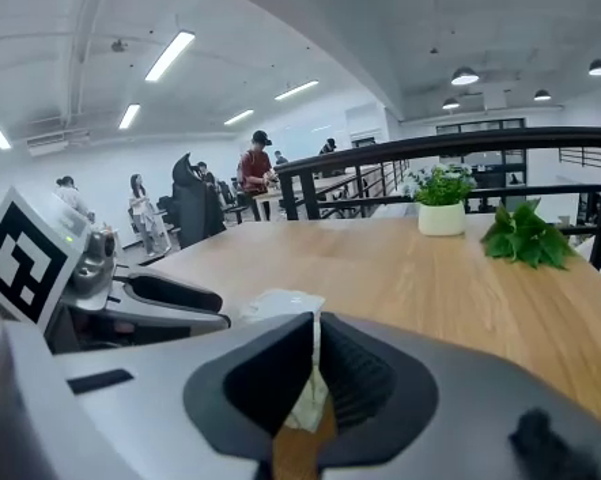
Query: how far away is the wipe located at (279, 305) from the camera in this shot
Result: 0.261 meters or so.
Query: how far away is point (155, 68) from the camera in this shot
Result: 1.952 meters or so.
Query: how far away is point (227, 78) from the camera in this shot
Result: 3.484 meters or so.
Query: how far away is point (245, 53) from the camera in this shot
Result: 2.812 meters or so.
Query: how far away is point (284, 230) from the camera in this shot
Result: 0.789 meters or so.
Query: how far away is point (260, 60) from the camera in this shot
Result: 3.108 meters or so.
